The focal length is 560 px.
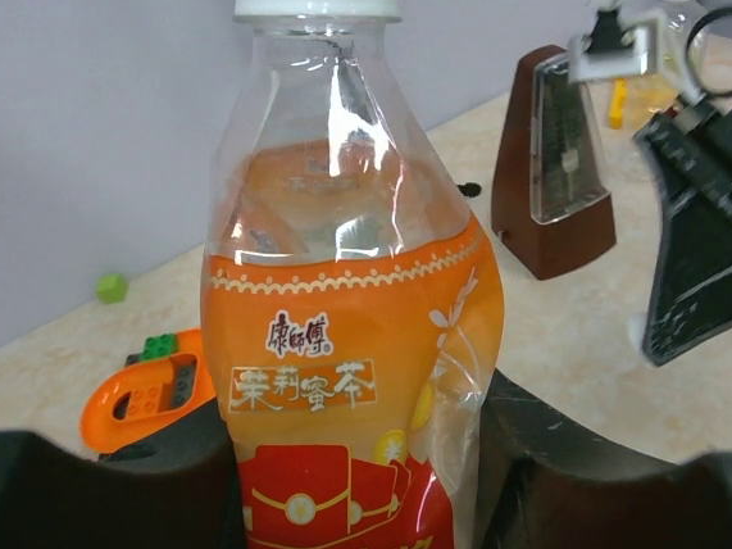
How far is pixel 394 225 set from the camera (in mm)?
91

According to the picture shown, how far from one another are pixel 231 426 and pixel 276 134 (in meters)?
0.05

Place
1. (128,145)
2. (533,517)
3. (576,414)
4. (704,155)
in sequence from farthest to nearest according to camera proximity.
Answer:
(128,145) > (576,414) > (704,155) > (533,517)

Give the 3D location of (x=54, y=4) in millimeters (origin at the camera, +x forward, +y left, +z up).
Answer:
(509, 287, 249)

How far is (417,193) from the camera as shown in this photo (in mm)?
95

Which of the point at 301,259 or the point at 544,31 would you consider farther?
the point at 544,31

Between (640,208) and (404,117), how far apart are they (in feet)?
1.82

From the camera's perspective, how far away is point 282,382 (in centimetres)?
8.2

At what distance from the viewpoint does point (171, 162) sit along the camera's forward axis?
0.64 metres

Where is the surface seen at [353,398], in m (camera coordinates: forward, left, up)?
(0.083, 0.002, -0.019)

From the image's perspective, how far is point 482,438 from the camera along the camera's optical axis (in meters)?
0.09

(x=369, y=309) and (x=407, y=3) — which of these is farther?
(x=407, y=3)

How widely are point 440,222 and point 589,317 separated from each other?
447 mm

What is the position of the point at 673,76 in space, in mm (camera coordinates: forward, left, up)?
(259, -146, 94)

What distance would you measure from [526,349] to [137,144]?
0.46 m

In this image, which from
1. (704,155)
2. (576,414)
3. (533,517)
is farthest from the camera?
(576,414)

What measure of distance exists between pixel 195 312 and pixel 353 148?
570mm

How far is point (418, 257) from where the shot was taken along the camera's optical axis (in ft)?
0.29

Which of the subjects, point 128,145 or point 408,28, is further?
point 408,28

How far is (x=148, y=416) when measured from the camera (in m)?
0.50

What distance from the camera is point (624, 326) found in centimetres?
48.2

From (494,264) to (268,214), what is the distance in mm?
44

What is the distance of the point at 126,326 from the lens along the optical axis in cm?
63.9
